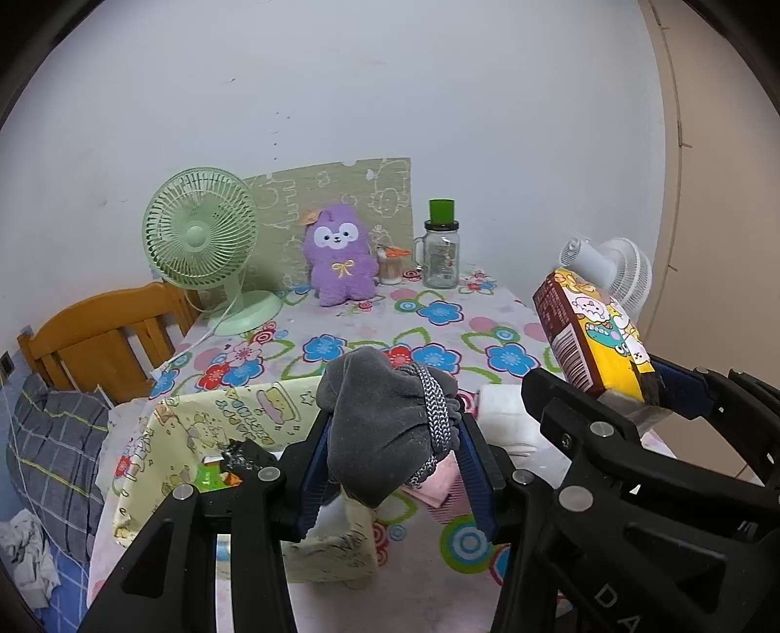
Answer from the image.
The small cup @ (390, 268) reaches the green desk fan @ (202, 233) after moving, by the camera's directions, 30.2 cm left, 1.1 cm up and 27.0 cm back.
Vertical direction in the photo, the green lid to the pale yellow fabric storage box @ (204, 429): down.
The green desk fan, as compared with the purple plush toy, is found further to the left in the image.
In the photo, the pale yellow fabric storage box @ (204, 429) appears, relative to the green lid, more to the left.
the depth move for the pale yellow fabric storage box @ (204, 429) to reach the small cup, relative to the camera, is farther
